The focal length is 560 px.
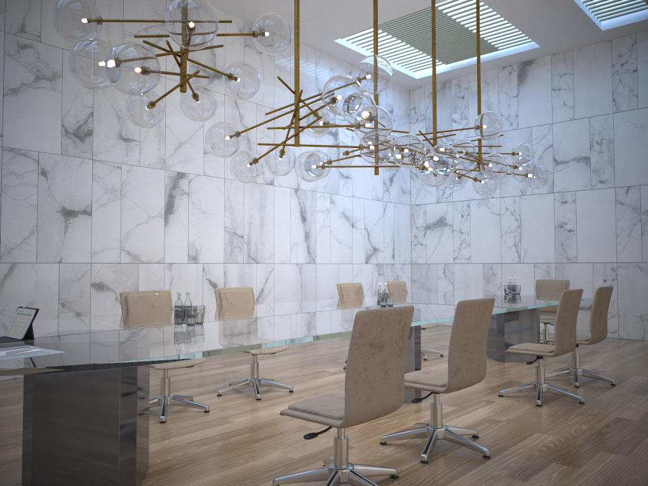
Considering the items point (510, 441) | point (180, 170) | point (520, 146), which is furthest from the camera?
point (180, 170)

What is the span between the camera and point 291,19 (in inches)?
341

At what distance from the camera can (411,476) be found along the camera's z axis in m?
3.23

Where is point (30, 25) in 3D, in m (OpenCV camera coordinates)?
(-3.29, -2.43, 6.31)

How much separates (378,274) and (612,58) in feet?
18.1

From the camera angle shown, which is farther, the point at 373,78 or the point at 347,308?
the point at 347,308

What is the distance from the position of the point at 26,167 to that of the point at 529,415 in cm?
568

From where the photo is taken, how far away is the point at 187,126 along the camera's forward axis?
25.7 ft

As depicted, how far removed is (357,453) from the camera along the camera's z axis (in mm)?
3629

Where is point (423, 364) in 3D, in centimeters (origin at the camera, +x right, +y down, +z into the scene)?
(122, 149, 691)

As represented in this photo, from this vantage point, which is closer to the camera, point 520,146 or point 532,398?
point 532,398

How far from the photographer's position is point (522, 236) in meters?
10.4

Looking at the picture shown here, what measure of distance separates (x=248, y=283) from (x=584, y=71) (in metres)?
6.80

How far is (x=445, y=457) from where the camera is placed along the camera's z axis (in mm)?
3540

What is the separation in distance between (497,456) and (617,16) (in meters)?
7.99

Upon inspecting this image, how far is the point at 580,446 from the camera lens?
3.76 metres

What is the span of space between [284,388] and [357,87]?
9.77 feet

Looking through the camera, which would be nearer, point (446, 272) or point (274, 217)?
point (274, 217)

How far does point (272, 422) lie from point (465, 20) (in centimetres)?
723

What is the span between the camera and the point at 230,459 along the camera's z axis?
353cm

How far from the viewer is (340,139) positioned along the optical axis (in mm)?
10338

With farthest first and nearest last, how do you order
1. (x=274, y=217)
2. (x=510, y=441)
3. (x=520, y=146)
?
(x=274, y=217) > (x=520, y=146) > (x=510, y=441)

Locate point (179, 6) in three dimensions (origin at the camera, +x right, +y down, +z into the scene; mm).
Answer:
(-749, -1229, 2921)
